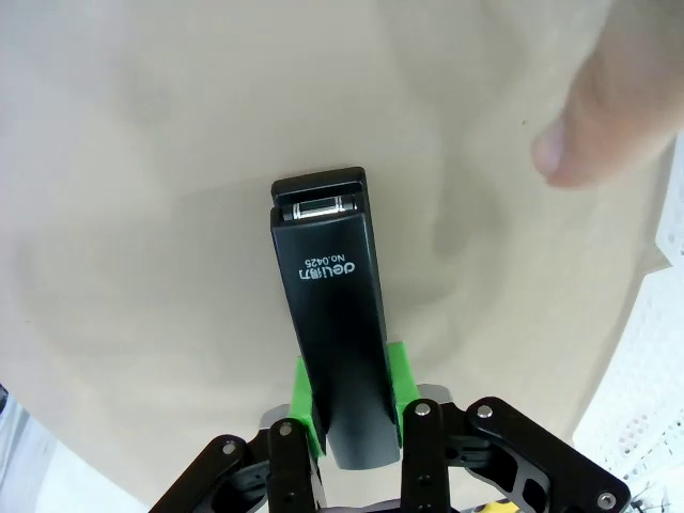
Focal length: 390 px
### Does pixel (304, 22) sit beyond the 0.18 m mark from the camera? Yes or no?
No

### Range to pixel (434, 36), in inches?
4.2 in

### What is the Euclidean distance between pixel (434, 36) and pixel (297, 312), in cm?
9.7 cm

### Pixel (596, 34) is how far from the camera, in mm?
104 mm

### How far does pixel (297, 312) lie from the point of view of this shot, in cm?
11.3 cm

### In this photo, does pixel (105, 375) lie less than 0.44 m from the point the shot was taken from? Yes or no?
Yes

